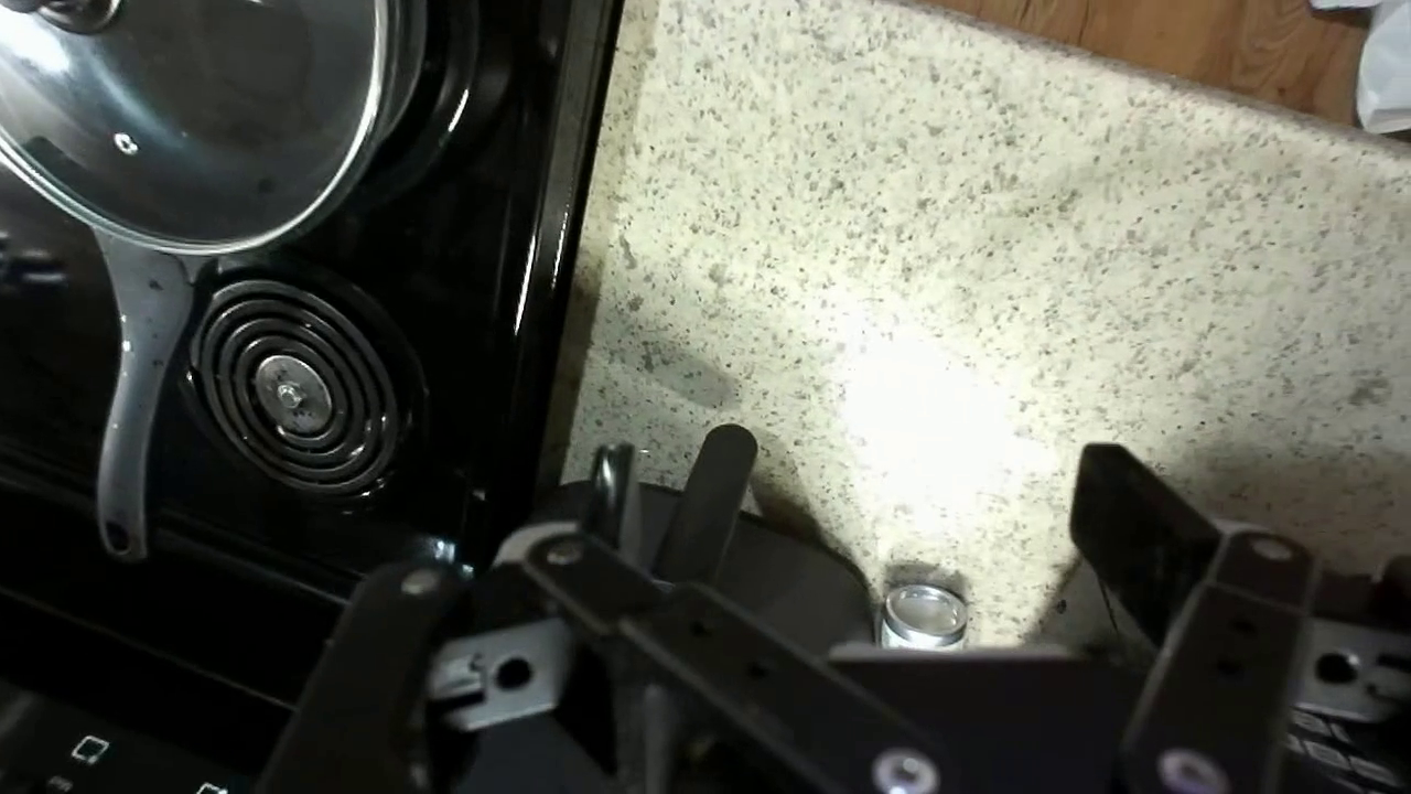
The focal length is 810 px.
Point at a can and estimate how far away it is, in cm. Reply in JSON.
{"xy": [923, 619], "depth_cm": 52.9}
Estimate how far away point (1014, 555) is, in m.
0.506
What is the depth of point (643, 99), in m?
0.438
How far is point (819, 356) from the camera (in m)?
0.481
